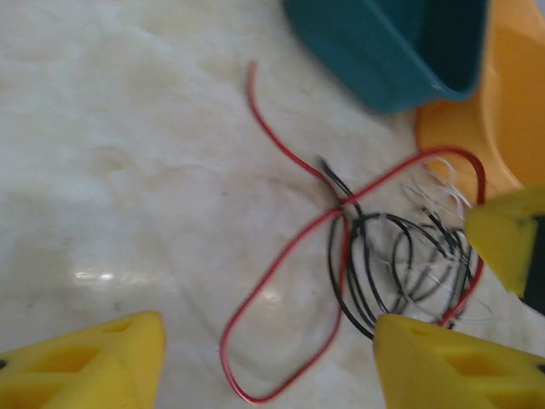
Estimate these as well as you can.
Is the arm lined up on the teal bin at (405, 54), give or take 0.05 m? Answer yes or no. no
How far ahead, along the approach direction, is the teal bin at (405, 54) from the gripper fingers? approx. 15.6 cm
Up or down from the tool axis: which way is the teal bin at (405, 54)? up
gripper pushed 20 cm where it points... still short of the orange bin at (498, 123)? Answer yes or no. yes
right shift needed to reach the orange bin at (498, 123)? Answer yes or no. yes
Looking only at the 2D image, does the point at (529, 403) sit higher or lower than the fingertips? lower
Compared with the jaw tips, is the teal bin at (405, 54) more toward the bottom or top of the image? top
